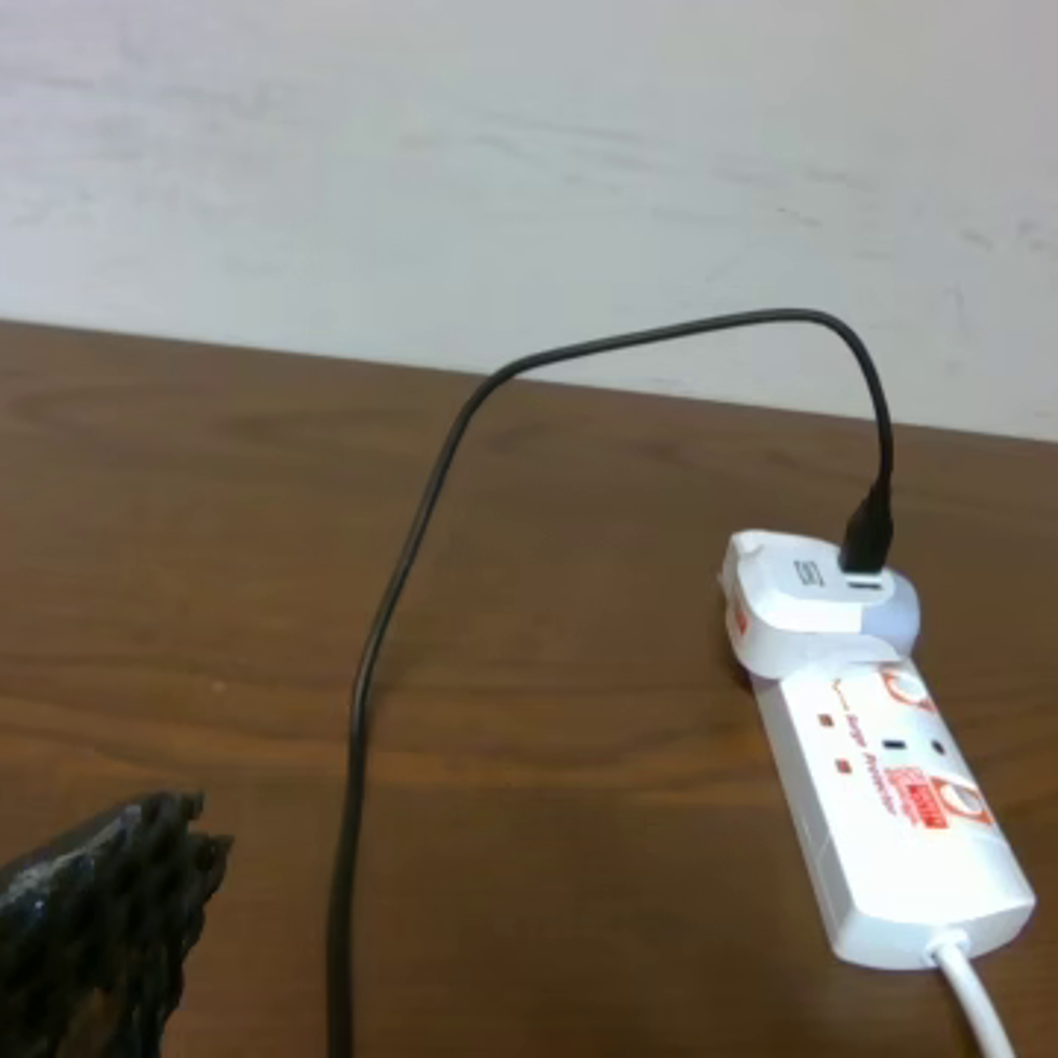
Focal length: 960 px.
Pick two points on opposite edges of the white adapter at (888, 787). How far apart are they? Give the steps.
Actual span ~ 16.1 cm
Edge pixels: (805, 539), (955, 987)
Apparent span = sqrt((955 - 805)**2 + (987 - 539)**2) = 472 px
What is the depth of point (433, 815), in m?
0.302
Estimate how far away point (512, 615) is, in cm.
39.7
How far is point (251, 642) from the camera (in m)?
0.358
